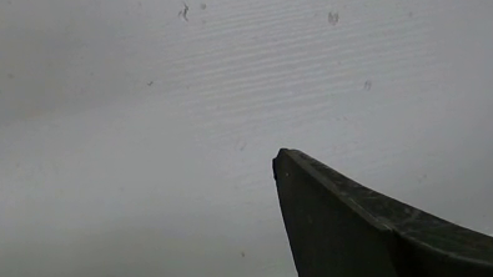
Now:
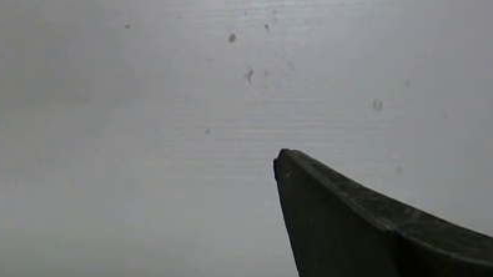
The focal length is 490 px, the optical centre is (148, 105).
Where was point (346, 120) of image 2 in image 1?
[301, 40]
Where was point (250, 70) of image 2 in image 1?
[184, 6]
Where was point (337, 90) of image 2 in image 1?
[286, 9]
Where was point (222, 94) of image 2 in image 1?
[159, 39]
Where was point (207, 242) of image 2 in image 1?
[174, 201]
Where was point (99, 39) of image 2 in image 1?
[11, 6]
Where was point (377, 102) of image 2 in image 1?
[333, 14]
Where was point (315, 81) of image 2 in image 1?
[259, 4]
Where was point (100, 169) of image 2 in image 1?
[43, 146]
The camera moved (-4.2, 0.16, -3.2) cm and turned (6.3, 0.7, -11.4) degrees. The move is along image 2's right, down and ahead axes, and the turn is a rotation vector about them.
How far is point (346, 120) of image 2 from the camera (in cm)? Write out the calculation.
Same point in image 1: (301, 40)
Lens distortion: small
Corrected for the turn = (301, 40) rotated by (-6.3, -0.7, 11.4) degrees = (298, 125)
Shift in x = 298 - 346 = -48 px
Pixels from centre = 298 - 148 = 150 px
Depth = (focal length × move right - pixels from centre × move ahead) / shift = (490 × (-4.2) - 150 × (-3.2)) / (-48) = (-2058 - (-480)) / (-48) = -1578 / (-48) = 32.9 cm
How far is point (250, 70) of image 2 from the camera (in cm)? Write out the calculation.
Same point in image 1: (184, 6)
Lens distortion: small
Corrected for the turn = (184, 6) rotated by (-6.3, -0.7, 11.4) degrees = (191, 69)
Shift in x = 191 - 250 = -59 px
Pixels from centre = 191 - 148 = 43 px
Depth = (focal length × move right - pixels from centre × move ahead) / shift = (490 × (-4.2) - 43 × (-3.2)) / (-59) = (-2058 - (-137.6)) / (-59) = -1920.4 / (-59) = 32.5 cm
